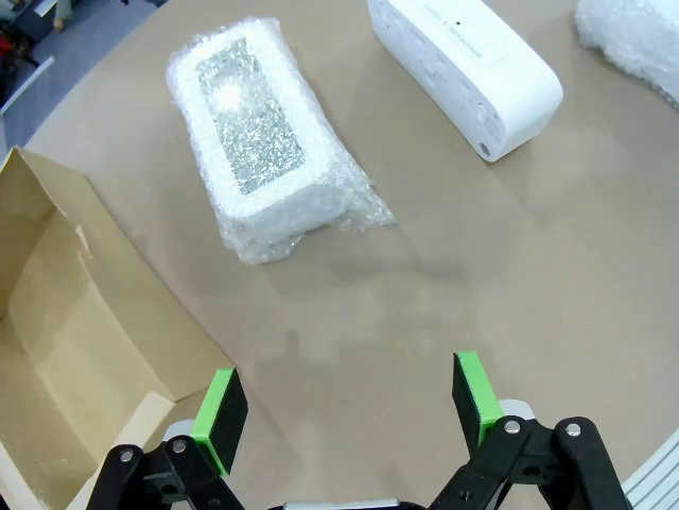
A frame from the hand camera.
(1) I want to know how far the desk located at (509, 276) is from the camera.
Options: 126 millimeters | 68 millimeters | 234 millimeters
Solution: 234 millimeters
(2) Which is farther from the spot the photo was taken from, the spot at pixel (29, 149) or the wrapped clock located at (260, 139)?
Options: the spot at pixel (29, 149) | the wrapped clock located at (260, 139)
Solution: the spot at pixel (29, 149)
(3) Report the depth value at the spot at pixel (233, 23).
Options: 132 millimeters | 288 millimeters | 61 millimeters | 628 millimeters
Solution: 288 millimeters
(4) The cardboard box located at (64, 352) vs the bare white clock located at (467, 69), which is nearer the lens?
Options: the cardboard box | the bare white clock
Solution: the bare white clock
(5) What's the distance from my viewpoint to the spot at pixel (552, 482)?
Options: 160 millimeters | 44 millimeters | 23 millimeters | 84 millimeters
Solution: 84 millimeters
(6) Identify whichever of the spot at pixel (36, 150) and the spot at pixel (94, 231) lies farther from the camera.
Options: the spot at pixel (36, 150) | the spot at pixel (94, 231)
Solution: the spot at pixel (36, 150)
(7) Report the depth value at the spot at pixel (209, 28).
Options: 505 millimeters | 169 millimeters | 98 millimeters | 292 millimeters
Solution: 292 millimeters
